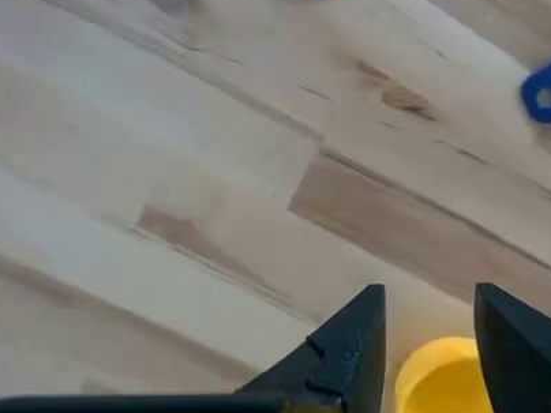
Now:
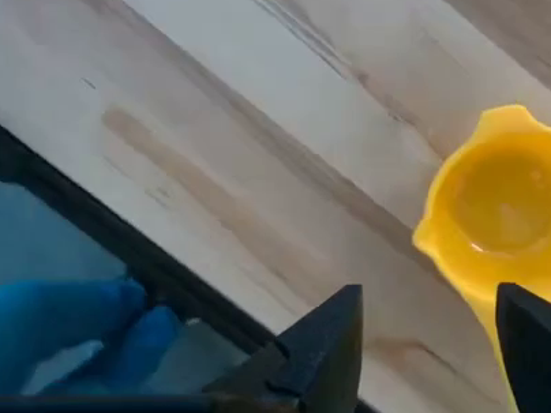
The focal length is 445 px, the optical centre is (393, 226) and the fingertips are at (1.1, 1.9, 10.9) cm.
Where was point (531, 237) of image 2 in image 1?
[471, 408]
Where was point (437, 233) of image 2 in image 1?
out of view
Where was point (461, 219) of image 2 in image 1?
[423, 411]
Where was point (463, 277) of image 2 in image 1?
out of view
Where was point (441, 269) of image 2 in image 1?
out of view
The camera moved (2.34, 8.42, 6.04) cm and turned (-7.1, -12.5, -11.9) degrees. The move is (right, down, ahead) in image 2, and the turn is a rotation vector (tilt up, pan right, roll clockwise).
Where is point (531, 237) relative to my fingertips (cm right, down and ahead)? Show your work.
Same point in image 1: (471, 408)
Lens distortion: small
With the camera's turn undone = (471, 408) rotated by (7.1, 12.5, 11.9) degrees = (535, 377)
Disparity in y = 377 - 237 = 140 px
Pixels from centre = 377 - 226 = 151 px
Depth = (focal length * move down - pixels from centre * move ahead) / disparity = (445 * 8.42 - 151 * 6.04) / 140 = (3746.9 - 912.04) / 140 = 2834.86 / 140 = 20.2 cm
Right of the camera = (x - centre x) * depth / focal length = (531 - 393) * 20.2 / 445 = 6.3 cm
Down from the camera = (y - centre y) * depth / focal length = (237 - 226) * 20.2 / 445 = 0.5 cm
From the fingertips = (right, down, depth) - fingertips = (6.3, 0.5, 20.2) - (1.1, 1.9, 10.9) = (5.2, -1.4, 9.3) cm
If I closed now, would that point be between the fingertips? no
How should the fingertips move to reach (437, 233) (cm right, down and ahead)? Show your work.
Same point in image 1: out of view, so can't triangulate
Depth ~ 18.1 cm
Right of the camera = (x - centre x) * depth / focal length = (437 - 393) * 18.1 / 445 = 1.8 cm
Down from the camera = (y - centre y) * depth / focal length = (233 - 226) * 18.1 / 445 = 0.3 cm
From the fingertips = (right, down, depth) - fingertips = (1.8, 0.3, 18.1) - (1.1, 1.9, 10.9) = (0.7, -1.6, 7.2) cm
If I closed now, would that point be between the fingertips? no
